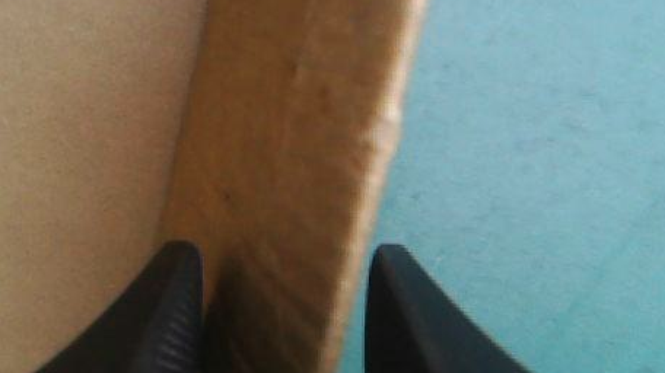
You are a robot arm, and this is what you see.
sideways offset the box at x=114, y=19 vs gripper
left: 4.2 cm
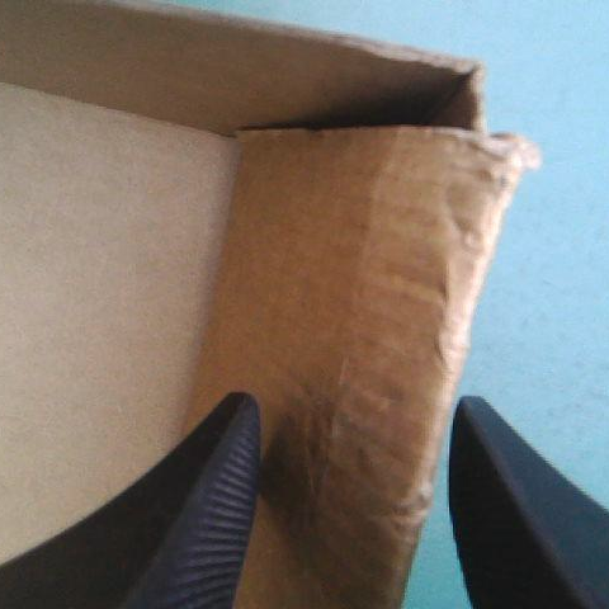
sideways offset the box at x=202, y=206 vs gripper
left: 4.5 cm
